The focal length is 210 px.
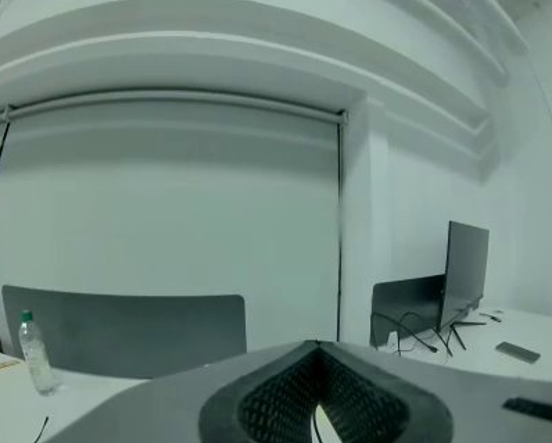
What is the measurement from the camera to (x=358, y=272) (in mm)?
778

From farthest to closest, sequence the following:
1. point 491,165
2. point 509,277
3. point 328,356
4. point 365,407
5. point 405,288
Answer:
1. point 491,165
2. point 509,277
3. point 405,288
4. point 328,356
5. point 365,407

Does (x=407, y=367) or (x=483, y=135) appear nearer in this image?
(x=407, y=367)

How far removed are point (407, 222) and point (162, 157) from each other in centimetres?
104.9

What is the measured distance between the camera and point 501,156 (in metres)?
0.860

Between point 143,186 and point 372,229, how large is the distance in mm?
897

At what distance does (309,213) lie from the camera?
0.903m

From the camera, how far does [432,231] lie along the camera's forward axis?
2.693 ft

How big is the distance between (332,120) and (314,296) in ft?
2.758

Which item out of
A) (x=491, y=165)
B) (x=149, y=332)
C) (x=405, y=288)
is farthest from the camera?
(x=491, y=165)

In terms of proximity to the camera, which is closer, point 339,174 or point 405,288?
point 405,288

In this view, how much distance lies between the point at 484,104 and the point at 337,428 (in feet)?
6.031

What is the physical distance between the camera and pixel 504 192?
85.0cm

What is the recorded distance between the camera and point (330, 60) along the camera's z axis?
2.584ft

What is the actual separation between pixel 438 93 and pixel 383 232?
0.966 metres

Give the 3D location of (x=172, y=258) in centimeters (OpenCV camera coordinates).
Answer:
(-39.9, 13.7, 78.1)

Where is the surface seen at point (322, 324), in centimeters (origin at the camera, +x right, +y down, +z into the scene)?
(20.0, 46.8, 86.3)

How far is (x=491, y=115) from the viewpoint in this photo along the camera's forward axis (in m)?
0.899

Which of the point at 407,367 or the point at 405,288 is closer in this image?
the point at 407,367

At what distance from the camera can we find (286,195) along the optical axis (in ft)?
2.920

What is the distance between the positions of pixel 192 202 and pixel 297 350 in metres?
0.809

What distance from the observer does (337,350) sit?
0.088 m

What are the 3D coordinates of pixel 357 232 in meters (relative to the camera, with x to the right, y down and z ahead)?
(0.331, 0.043, 0.811)
